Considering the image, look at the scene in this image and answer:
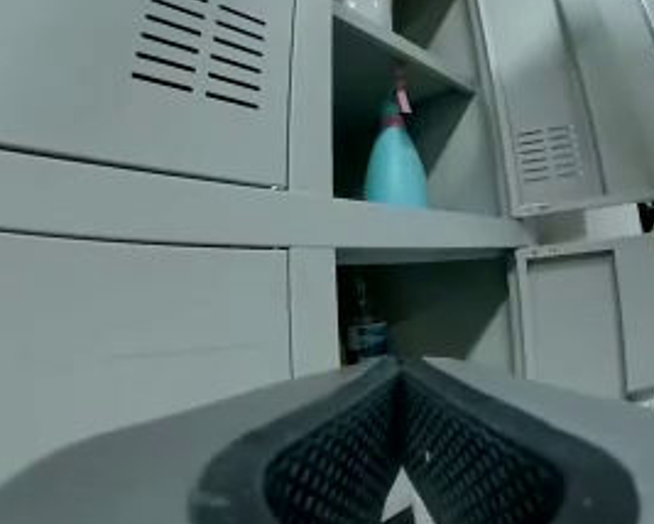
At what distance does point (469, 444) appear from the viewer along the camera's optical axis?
0.256ft

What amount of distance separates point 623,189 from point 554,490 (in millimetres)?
384

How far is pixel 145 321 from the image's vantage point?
15.5cm

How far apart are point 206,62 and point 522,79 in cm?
37.4

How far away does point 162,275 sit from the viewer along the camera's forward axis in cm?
15.9

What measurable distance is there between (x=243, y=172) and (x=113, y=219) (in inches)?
2.56

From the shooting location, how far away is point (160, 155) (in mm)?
159

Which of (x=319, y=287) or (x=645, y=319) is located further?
(x=645, y=319)

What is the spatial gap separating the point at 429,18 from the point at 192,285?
540 mm

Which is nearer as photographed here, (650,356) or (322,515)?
(322,515)

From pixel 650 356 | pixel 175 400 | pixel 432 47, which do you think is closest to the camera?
pixel 175 400

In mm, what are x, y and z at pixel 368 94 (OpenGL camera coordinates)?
(52, 223, -456)

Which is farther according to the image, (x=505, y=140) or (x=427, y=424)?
(x=505, y=140)

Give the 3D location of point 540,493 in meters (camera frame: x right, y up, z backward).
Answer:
(0.036, -0.044, -0.058)

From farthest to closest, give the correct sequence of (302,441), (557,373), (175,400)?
(557,373) > (175,400) > (302,441)

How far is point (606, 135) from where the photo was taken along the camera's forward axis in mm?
315

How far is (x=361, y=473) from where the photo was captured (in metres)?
0.09

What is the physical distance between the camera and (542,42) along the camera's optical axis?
1.136 feet

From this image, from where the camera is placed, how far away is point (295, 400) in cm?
9.3

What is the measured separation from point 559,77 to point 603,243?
0.20 metres

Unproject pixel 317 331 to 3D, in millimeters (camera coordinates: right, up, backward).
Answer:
(-6, -38, -205)

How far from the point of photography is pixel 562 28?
331 millimetres

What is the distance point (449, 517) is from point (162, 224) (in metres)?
0.15
